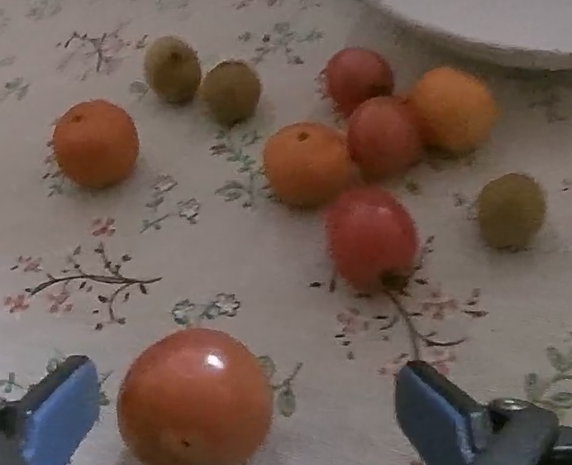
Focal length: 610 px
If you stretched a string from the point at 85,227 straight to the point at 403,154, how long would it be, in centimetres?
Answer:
About 12.6 cm, straight-line.
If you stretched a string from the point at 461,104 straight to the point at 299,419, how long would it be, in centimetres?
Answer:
About 12.7 cm, straight-line.
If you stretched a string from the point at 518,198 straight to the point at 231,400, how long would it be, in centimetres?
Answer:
About 11.3 cm, straight-line.
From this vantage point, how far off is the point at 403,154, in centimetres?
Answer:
Estimated at 22.2 cm.
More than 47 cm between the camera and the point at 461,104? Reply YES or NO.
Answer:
NO
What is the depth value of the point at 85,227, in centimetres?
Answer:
Maybe 23.7 cm.
